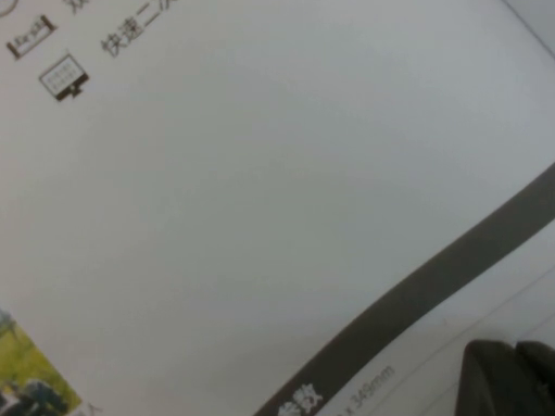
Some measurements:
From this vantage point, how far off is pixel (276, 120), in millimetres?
About 134 millimetres.

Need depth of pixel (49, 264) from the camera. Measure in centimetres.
About 12.8 centimetres.

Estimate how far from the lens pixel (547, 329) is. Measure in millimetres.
About 135 millimetres.

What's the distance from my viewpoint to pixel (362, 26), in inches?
About 5.4 inches.

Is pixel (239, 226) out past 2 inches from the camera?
Yes.

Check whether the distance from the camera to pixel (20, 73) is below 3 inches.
No.

